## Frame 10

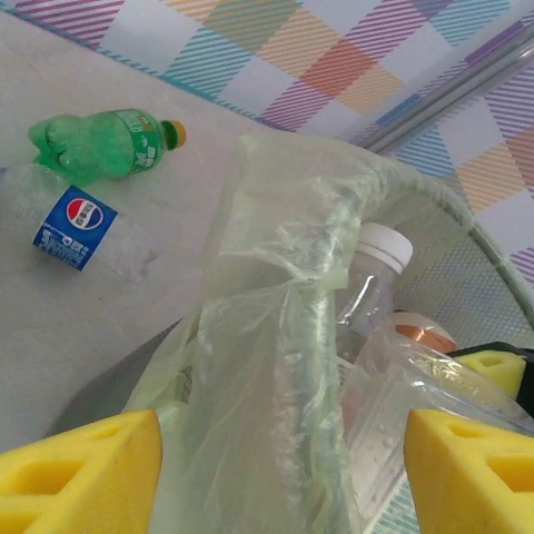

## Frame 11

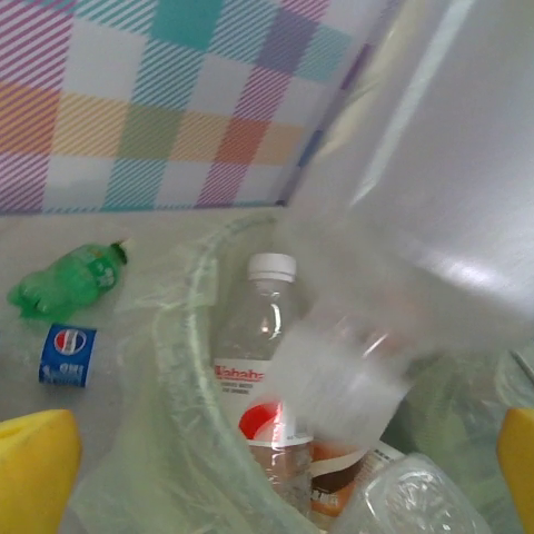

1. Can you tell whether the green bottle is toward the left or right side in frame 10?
left
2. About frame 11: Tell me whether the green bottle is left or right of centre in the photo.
left
